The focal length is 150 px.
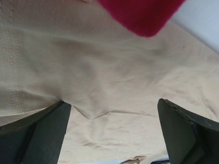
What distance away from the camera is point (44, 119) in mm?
94

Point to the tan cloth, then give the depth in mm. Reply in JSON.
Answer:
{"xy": [111, 85], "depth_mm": 147}

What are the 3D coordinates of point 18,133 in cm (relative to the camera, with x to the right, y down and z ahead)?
(-4.2, 2.4, 7.0)

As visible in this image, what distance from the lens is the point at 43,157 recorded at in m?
0.094

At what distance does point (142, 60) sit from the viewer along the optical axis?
0.418ft

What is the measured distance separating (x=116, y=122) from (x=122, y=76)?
0.097m

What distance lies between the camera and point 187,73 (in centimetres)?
15.2

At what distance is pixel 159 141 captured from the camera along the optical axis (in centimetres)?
34.9

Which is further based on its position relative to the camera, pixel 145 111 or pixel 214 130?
pixel 145 111

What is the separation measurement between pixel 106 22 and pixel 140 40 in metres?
0.030

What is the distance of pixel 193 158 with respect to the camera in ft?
0.257

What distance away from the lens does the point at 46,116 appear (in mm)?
97

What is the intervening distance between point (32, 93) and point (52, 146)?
0.156 ft

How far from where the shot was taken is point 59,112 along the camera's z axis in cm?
11.8

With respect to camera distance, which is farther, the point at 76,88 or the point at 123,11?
the point at 76,88

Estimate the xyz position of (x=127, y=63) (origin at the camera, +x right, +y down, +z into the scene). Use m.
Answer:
(0.016, -0.017, 0.128)

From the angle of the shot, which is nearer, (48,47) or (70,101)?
(48,47)

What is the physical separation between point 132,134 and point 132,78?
162 millimetres
